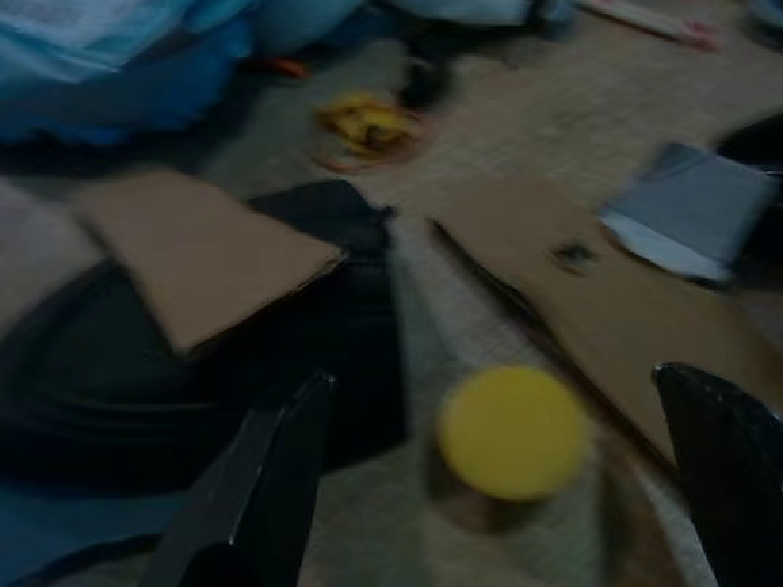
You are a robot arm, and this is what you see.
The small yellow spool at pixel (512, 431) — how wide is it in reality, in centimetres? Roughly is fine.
3 cm.
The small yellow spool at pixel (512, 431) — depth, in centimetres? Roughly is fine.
12 cm.
